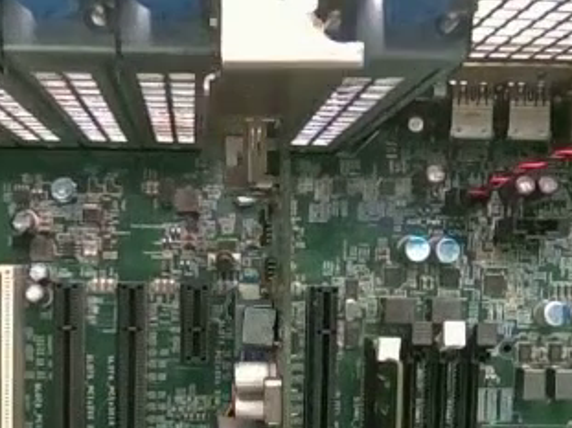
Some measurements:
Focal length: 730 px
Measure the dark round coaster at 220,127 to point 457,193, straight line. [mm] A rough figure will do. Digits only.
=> not in the image
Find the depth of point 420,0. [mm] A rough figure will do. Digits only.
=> 127
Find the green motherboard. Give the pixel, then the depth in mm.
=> 541,236, 249 millimeters
